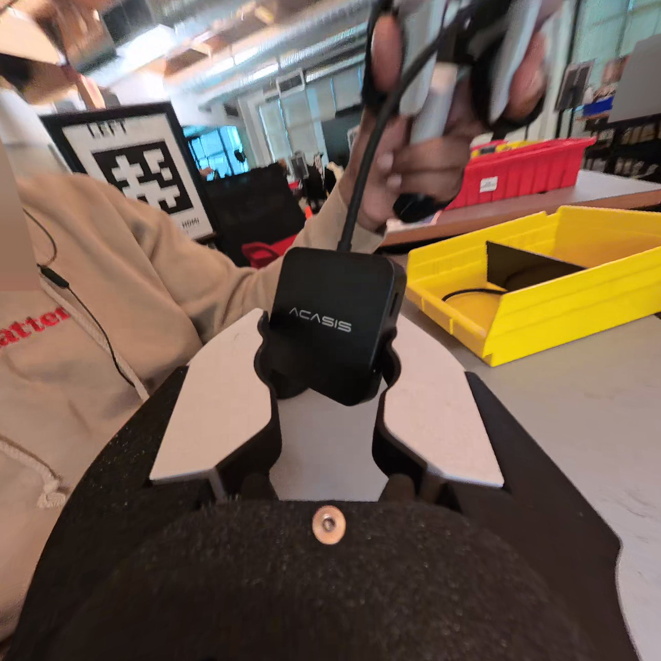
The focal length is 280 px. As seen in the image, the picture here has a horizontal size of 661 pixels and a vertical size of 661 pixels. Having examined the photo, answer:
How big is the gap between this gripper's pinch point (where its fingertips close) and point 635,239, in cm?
49.5

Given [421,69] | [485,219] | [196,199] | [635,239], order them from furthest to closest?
[196,199], [485,219], [635,239], [421,69]

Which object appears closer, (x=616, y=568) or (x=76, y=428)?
(x=616, y=568)

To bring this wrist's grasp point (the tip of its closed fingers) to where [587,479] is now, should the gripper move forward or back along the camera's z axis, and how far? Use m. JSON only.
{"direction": "forward", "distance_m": 0.072}

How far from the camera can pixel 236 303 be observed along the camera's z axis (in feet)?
1.42

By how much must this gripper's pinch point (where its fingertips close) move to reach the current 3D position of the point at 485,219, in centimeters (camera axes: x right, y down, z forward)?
(37.6, -26.0, 52.8)

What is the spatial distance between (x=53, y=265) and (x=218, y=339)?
278 millimetres

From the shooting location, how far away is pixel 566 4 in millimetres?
3872

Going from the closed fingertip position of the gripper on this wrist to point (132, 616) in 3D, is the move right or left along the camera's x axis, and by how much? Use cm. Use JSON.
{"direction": "left", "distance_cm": 2.7}

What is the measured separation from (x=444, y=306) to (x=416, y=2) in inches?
11.86

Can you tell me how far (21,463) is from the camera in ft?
0.71

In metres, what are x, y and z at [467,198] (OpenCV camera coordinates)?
(0.392, -0.378, 0.797)

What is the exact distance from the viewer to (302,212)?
129.7cm

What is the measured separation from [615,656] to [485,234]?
51.9 cm

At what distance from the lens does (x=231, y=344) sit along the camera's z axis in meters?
0.10

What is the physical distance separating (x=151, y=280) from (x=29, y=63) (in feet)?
19.34

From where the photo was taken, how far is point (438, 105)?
0.555ft

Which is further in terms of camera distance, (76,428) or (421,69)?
(76,428)

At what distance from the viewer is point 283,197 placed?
1238 mm

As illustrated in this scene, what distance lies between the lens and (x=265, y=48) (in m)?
4.46

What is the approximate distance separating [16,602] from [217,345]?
11.35 inches

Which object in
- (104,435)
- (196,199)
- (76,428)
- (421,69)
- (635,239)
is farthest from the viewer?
(196,199)

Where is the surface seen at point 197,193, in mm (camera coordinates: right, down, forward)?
(-344, -354, 718)

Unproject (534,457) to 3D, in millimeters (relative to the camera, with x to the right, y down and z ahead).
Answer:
(49, 30, 66)

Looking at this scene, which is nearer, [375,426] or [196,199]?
[375,426]

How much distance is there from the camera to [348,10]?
13.325ft

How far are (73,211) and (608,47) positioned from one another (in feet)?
23.62
